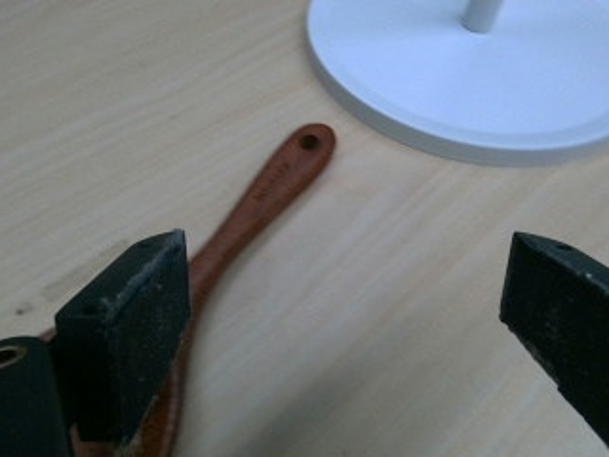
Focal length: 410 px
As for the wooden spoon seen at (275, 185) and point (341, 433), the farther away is the wooden spoon seen at (275, 185).
